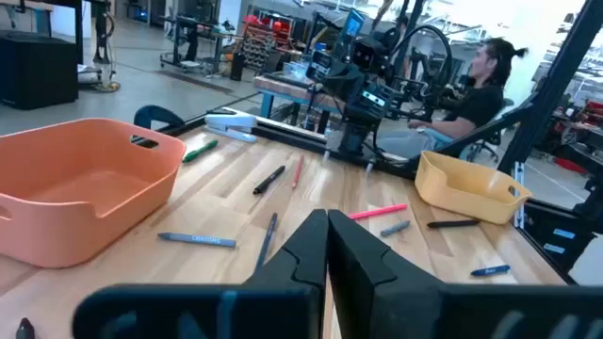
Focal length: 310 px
<question>lateral delta fingertips to the orange bin @ x=87, y=182
A. 11.7 inches right
B. 11.7 inches left</question>
<answer>B</answer>
<question>my fingertips and the black pen @ x=262, y=186, less than 10 inches apart?
A. Yes
B. No</question>
<answer>B</answer>
<question>What's the distance from my viewpoint to the orange bin @ x=87, y=182?
A. 26.8 inches
B. 5.4 inches
C. 9.2 inches
D. 15.7 inches</question>
<answer>D</answer>
